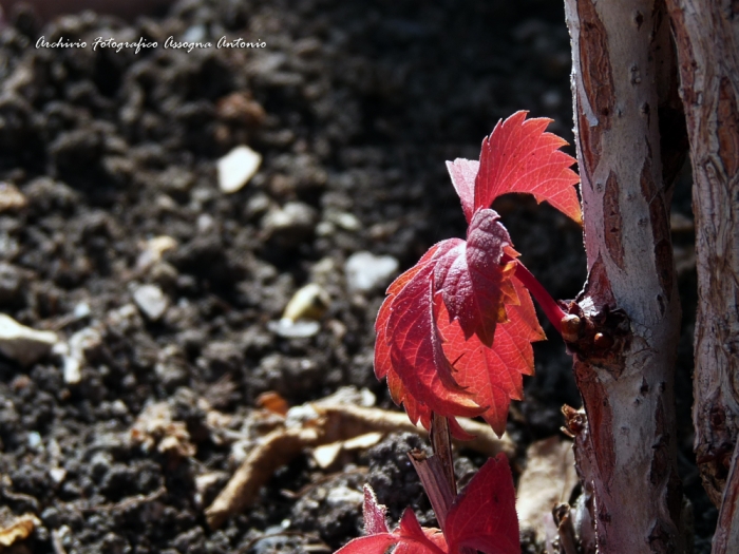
<question>Give the depth of the pebble near x=289, y=221 relative to the camera.
a. 0.23 meters b. 0.40 meters</question>
<answer>b.</answer>
<question>Give the depth of the red leaf near x=473, y=289 relative to the camera.
a. 0.22 meters b. 0.42 meters</question>
<answer>a.</answer>
<question>Please determine whether the red stem near x=538, y=293 is closer to the camera than the white stone near x=368, y=271.
a. Yes b. No</question>
<answer>a.</answer>
<question>Tell me if pixel x=12, y=29 is beyond 0.7 meters from the camera.
a. Yes b. No</question>
<answer>b.</answer>
<question>Give the depth of pixel x=531, y=243 relative to the camera.
a. 0.66 meters b. 0.38 meters c. 0.12 meters d. 0.21 meters</question>
<answer>b.</answer>
<question>Relative to the camera, is pixel x=441, y=371 farther off than pixel x=447, y=82?
a. No b. Yes</question>
<answer>a.</answer>
